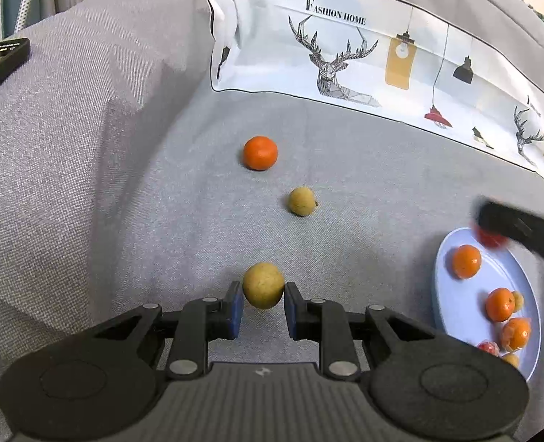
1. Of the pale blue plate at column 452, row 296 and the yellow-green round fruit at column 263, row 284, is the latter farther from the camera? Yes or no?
no
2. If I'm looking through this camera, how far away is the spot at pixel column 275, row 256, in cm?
around 23.0 cm
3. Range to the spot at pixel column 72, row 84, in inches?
around 4.1 in
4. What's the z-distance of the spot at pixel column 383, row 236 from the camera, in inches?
around 10.5 in
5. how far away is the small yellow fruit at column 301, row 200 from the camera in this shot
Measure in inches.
around 9.8 in
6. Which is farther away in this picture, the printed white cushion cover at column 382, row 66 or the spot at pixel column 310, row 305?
the printed white cushion cover at column 382, row 66
